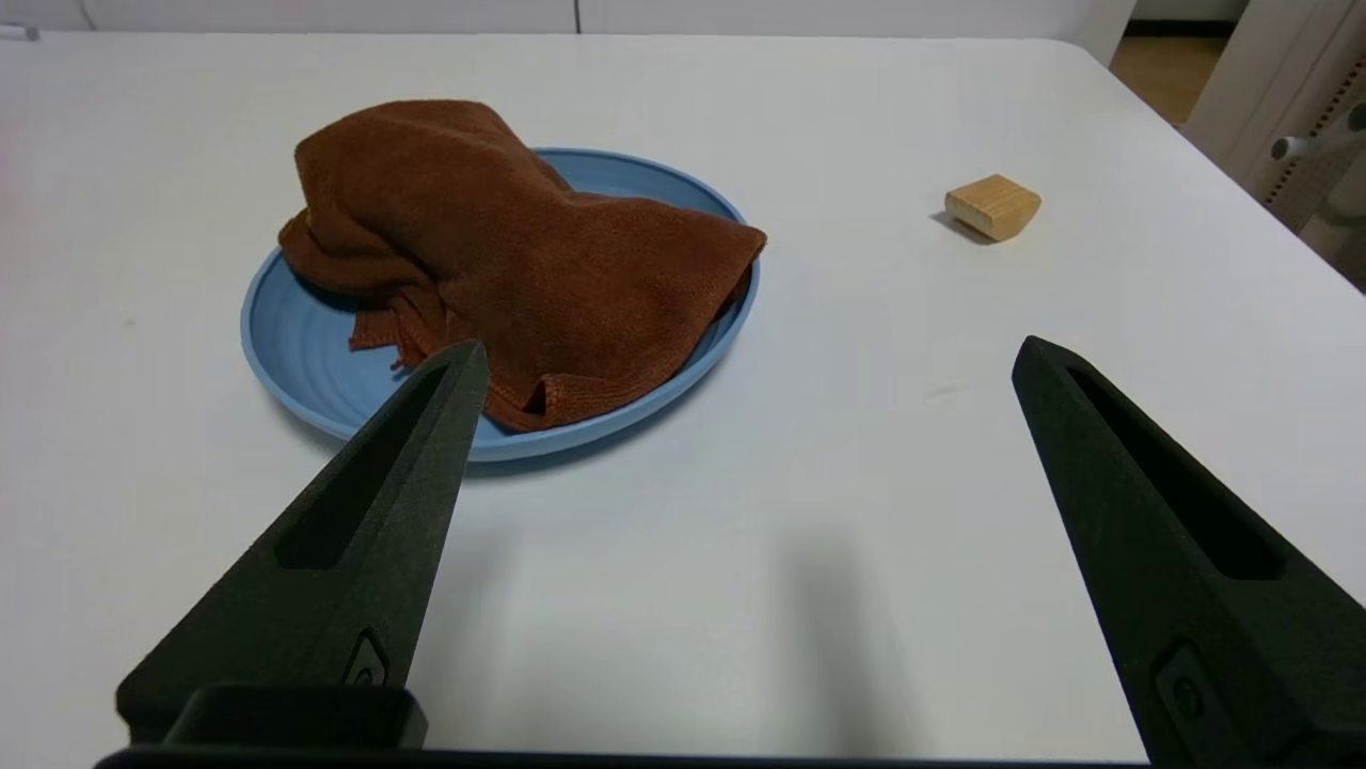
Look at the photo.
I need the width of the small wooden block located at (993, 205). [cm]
approximately 3.7 centimeters
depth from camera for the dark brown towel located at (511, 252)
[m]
approximately 0.239 meters
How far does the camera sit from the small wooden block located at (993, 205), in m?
approximately 0.330 meters
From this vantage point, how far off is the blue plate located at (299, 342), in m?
approximately 0.267 meters
